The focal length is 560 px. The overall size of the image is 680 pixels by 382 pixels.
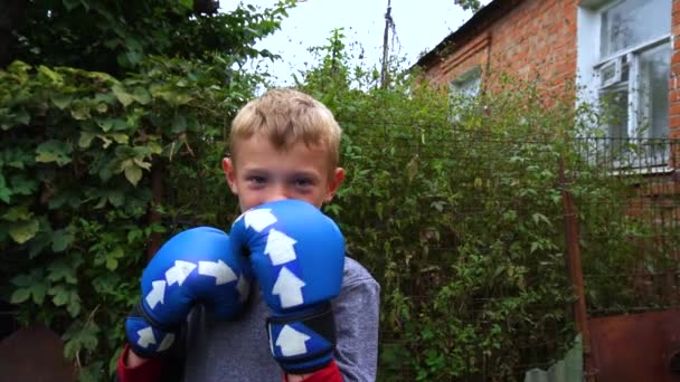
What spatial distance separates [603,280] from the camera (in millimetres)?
3162

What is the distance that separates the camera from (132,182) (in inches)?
86.9

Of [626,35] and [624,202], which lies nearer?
[624,202]

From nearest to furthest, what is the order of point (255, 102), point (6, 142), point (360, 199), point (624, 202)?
point (255, 102) → point (6, 142) → point (360, 199) → point (624, 202)

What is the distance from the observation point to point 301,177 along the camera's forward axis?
107 centimetres

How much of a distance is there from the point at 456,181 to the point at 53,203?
1.89m

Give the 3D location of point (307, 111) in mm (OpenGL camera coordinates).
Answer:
(-66, 159, -1112)

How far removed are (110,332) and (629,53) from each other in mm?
4459

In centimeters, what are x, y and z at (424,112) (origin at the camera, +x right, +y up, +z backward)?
(44, 42, -294)

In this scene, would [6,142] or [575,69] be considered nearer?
[6,142]

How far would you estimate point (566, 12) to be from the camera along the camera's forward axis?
529cm

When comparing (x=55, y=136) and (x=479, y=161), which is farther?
(x=479, y=161)

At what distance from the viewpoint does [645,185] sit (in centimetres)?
331

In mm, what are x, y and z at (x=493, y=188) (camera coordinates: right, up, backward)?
(813, 15, -2947)

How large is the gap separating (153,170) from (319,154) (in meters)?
1.51

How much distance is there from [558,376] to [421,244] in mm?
953

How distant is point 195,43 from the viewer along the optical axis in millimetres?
4262

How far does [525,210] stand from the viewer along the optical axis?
294 cm

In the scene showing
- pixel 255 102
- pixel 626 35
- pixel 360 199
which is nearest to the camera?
pixel 255 102

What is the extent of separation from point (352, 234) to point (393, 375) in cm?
72

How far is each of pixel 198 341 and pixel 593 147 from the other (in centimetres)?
287

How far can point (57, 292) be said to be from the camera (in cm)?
222

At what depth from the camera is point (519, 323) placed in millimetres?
2900
